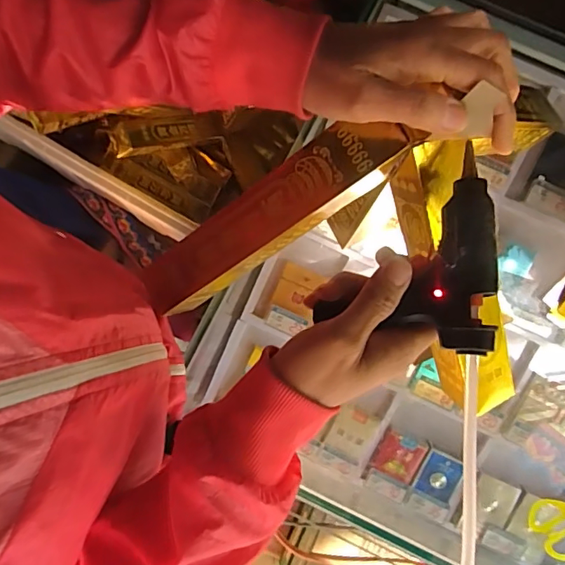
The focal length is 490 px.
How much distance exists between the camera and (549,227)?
59.3 cm

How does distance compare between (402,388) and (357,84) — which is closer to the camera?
(357,84)

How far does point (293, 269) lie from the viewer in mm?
649

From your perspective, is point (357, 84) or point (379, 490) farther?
point (379, 490)

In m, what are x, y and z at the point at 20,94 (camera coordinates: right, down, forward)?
(-0.170, -0.123, 0.320)

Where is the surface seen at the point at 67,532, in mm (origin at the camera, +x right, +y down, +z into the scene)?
(-98, 115, 228)

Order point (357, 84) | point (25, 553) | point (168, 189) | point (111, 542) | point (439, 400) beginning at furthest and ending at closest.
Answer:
point (168, 189)
point (439, 400)
point (111, 542)
point (357, 84)
point (25, 553)

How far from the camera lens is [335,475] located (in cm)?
65.3

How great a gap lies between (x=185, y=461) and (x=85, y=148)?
0.974m

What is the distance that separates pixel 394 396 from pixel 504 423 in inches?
5.52

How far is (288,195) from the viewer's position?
337 mm

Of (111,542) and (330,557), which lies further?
(330,557)

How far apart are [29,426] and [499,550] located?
2.096ft

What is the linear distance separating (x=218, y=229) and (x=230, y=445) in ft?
0.526

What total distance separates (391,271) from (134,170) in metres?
0.751

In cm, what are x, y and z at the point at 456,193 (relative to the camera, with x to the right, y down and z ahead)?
(10.3, -5.3, 28.5)

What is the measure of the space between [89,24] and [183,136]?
1.728 ft

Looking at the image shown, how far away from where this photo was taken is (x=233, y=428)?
0.924ft

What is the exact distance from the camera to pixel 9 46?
11.40 inches

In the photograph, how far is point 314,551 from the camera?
670 millimetres

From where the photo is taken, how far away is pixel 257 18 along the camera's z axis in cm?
28.5

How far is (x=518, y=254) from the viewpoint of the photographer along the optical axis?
0.608 metres

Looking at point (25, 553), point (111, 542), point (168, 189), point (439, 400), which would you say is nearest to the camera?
point (25, 553)
